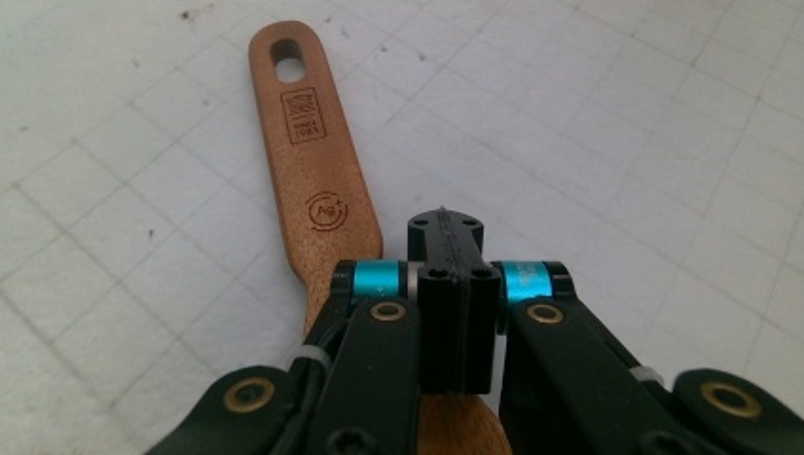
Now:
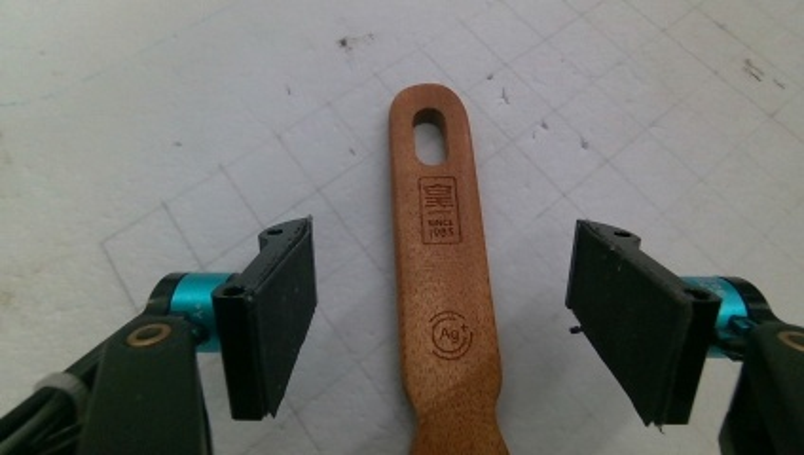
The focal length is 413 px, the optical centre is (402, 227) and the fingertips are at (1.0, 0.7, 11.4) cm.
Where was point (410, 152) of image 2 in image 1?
[270, 75]
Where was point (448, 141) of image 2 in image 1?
[304, 61]
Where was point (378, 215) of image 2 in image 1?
[239, 149]
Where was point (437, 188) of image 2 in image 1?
[299, 98]
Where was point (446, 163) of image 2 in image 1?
[305, 78]
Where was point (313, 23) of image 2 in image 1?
[154, 4]
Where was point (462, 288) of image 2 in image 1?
[333, 171]
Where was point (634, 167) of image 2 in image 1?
[469, 66]
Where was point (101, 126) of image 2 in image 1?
out of view
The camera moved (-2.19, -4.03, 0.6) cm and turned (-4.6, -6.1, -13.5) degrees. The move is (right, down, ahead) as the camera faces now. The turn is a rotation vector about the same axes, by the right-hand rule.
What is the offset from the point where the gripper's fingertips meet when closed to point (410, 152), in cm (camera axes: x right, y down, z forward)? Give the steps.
Match in image 1: (270, 75)
Lens distortion: small
Without the rotation = (270, 75) rotated by (4.6, 6.1, 13.5) degrees = (356, 18)
Disparity in y = 18 - 152 = -134 px
Pixels from centre = 18 - 227 = -209 px
Depth = (focal length * move down - pixels from centre * move ahead) / disparity = (413 * (-4.03) - (-209) * 0.6) / (-134) = (-1664.39 - (-125.4)) / (-134) = -1538.99 / (-134) = 11.5 cm
Right of the camera = (x - centre x) * depth / focal length = (410 - 402) * 11.5 / 413 = 0.2 cm
Down from the camera = (y - centre y) * depth / focal length = (152 - 227) * 11.5 / 413 = -2.1 cm
From the fingertips = (right, down, depth) - fingertips = (0.2, -2.1, 11.5) - (1.0, 0.7, 11.4) = (-0.8, -2.8, 0.1) cm
Would closing now pinch that exact spot? no
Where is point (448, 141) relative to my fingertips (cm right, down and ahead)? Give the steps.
Match in image 1: (304, 61)
Lens distortion: small
Without the rotation = (304, 61) rotated by (4.6, 6.1, 13.5) degrees = (392, 10)
Disparity in y = 10 - 141 = -131 px
Pixels from centre = 10 - 227 = -217 px
Depth = (focal length * move down - pixels from centre * move ahead) / disparity = (413 * (-4.03) - (-217) * 0.6) / (-131) = (-1664.39 - (-130.2)) / (-131) = -1534.19 / (-131) = 11.7 cm
Right of the camera = (x - centre x) * depth / focal length = (448 - 402) * 11.7 / 413 = 1.3 cm
Down from the camera = (y - centre y) * depth / focal length = (141 - 227) * 11.7 / 413 = -2.4 cm
From the fingertips = (right, down, depth) - fingertips = (1.3, -2.4, 11.7) - (1.0, 0.7, 11.4) = (0.3, -3.1, 0.3) cm
Would closing now pinch that exact spot? no
